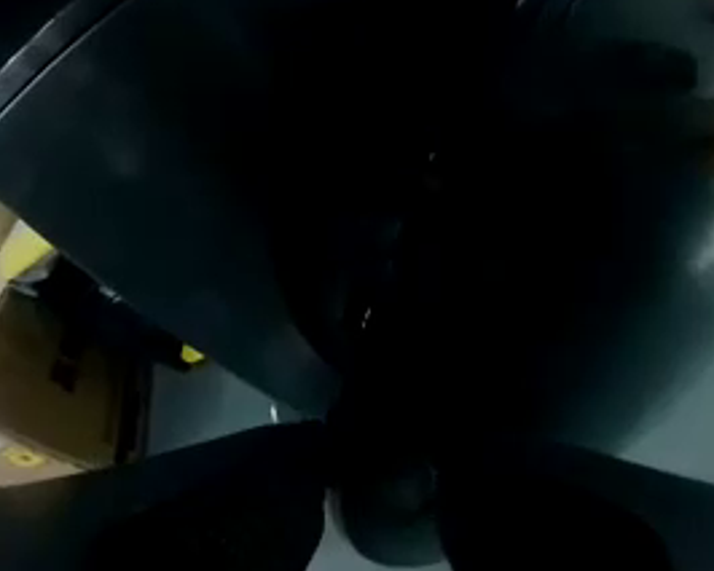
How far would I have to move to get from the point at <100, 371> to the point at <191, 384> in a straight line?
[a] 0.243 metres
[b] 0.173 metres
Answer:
[a] 0.243 metres
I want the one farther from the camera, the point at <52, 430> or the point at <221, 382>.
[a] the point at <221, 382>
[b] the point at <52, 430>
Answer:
[a] the point at <221, 382>
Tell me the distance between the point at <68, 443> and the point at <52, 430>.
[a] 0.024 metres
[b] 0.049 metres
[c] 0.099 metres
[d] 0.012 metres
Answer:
[b] 0.049 metres
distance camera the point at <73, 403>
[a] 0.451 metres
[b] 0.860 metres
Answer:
[b] 0.860 metres
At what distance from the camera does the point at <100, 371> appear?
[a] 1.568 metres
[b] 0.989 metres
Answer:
[b] 0.989 metres
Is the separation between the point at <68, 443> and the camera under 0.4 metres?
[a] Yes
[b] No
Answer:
[b] No
